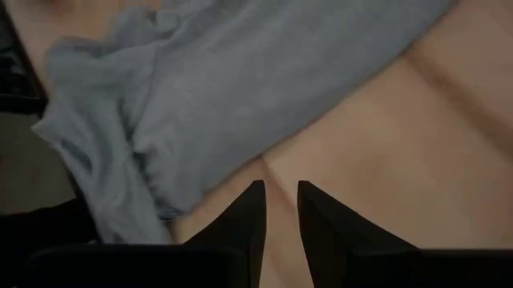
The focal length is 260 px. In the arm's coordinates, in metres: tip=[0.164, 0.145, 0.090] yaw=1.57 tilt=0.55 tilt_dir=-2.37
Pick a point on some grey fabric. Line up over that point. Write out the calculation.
Grey fabric: at (211, 75)
Going straight down, the gripper lands at: (322, 172)
Offset right in the image: about -0.103 m
Offset up in the image: about 0.087 m
Image right, in the arm's axes = (cos(yaw), sin(yaw)) = (cos(1.57), sin(1.57)) = (0.001, 1.000)
Image up, in the arm's axes = (-sin(yaw), cos(yaw)) = (-1.000, 0.001)
Move = offset right * image right + offset up * image up = -0.103 * (0.001, 1.000) + 0.087 * (-1.000, 0.001) = (-0.087, -0.103) m
Target = tip + move = (0.164, 0.145) + (-0.087, -0.103) = (0.077, 0.042) m
Length of the move = sqrt((-0.087)^2 + (-0.103)^2) = 0.135 m
Lined up before the move (within 0.02 m)? 0.135 >= 0.02, so no
